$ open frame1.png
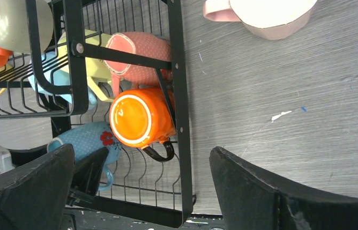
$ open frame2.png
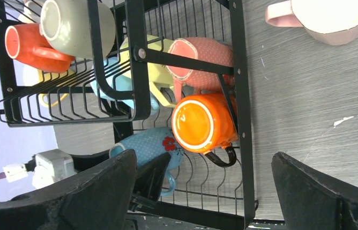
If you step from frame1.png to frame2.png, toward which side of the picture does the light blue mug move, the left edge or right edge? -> right edge
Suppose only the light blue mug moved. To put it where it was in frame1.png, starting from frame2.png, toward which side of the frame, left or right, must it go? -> left
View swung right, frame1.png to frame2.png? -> no
